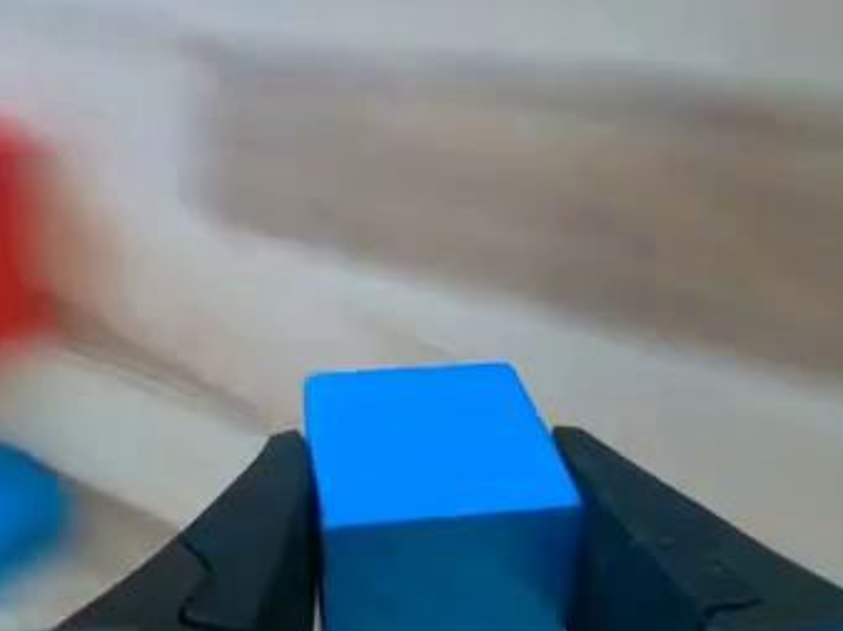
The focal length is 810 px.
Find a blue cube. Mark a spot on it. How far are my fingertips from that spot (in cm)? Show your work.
Where the fingertips would meet: at (429, 468), depth ≈ 10.9 cm
Blue cube: at (437, 527), depth ≈ 8.5 cm
Forward = object depth - fingertip depth = 8.5 - 10.9 = -2.4 cm
Right of the fingertips ≈ -0.2 cm
Down from the fingertips ≈ 0.2 cm
Straight-line distance = √(forward² + right² + down²) = √((-2.4)² + (-0.2)² + 0.2²) = 2.4 cm
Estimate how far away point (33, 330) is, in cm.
22.6
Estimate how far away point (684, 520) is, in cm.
7.8
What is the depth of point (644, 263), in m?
0.143
